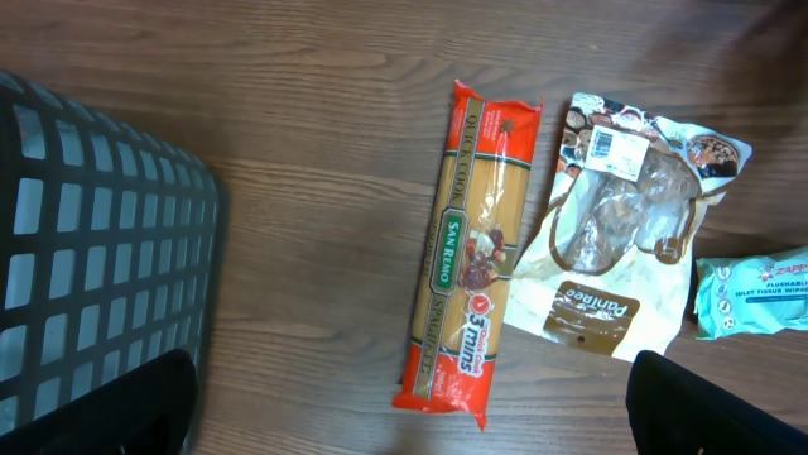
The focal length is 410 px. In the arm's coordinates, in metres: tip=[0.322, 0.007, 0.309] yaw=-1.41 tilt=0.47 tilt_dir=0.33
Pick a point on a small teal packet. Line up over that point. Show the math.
Small teal packet: pixel (753, 288)
Spot straight below the gripper: (431, 266)
Error right in the picture ≈ 0.282 m
Error up in the picture ≈ -0.015 m
Picture right, in the arm's axes = (cos(yaw), sin(yaw)) = (cos(-1.41), sin(-1.41)) = (0.160, -0.987)
Picture up, in the arm's axes = (-sin(yaw), cos(yaw)) = (0.987, 0.160)
Move = error right * picture right + error up * picture up = 0.282 * (0.160, -0.987) + (-0.015) * (0.987, 0.160) = (0.030, -0.281) m
Goal = tip + move = (0.322, 0.007) + (0.030, -0.281) = (0.352, -0.274) m
Distance to move = sqrt(0.030^2 + (-0.281)^2) = 0.283 m
Lined up before moving (within 0.02 m)? 0.283 >= 0.02, so no
